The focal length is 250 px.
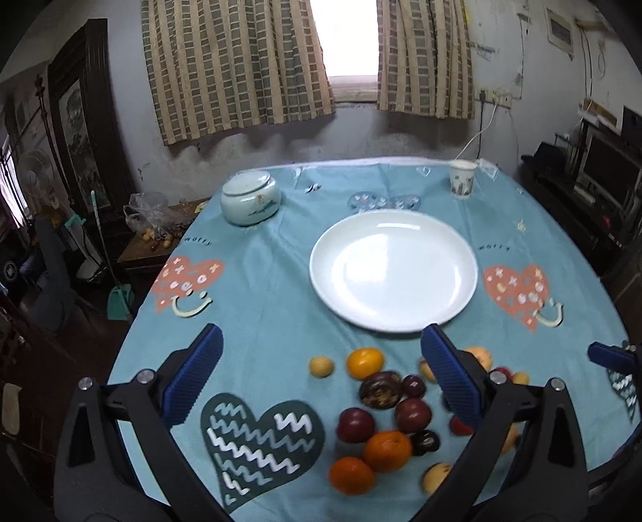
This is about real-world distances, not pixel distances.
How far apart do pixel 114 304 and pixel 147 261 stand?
0.859 meters

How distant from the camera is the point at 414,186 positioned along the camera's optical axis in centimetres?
56.6

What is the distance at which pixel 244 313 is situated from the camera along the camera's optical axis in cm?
34.0

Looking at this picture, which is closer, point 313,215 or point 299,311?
point 299,311

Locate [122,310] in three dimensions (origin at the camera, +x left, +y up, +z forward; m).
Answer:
(1.431, -0.407, 1.316)

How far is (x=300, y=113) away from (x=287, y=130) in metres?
0.164

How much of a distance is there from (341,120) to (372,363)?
1.087 m

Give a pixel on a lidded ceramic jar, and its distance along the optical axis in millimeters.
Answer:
[251, 197], 476 millimeters

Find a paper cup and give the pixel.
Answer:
(462,179)

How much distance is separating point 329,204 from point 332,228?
0.130 metres

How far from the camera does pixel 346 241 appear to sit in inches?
16.73

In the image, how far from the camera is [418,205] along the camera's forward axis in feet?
1.665

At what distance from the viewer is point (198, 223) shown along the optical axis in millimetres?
530

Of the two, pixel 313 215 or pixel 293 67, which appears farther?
pixel 293 67

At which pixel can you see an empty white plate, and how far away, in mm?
(393, 271), 372 mm

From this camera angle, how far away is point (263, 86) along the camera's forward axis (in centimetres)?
81.3

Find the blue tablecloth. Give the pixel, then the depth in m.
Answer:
(261, 281), 0.385 m

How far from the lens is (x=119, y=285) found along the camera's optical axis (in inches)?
51.62

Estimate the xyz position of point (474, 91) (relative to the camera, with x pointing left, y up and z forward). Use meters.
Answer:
(-0.755, 0.798, 0.834)

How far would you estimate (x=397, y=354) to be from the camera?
273mm

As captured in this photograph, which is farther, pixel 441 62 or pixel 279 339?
pixel 441 62
